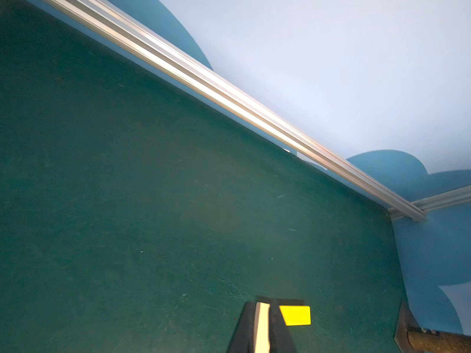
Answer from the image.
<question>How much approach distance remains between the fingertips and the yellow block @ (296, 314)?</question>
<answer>Roughly 0.16 meters.</answer>
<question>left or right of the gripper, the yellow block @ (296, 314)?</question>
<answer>Right.</answer>
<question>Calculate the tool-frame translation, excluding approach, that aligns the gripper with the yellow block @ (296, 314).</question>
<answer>Right: 0.07 meters; down: 0.29 meters.</answer>
